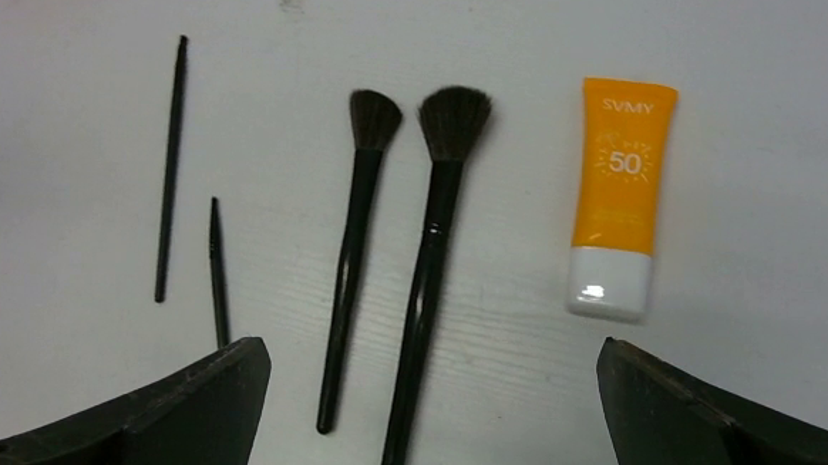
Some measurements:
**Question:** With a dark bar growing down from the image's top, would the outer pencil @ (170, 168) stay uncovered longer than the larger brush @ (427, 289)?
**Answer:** No.

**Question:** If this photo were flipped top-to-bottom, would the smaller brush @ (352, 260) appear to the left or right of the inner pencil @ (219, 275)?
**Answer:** Right.

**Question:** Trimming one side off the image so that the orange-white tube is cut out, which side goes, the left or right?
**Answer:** Right.

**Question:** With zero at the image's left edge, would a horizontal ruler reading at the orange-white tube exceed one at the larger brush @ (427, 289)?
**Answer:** Yes.

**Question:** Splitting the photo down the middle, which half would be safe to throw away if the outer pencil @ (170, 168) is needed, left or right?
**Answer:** Right.

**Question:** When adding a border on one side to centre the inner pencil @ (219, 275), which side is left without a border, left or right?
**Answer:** Right.

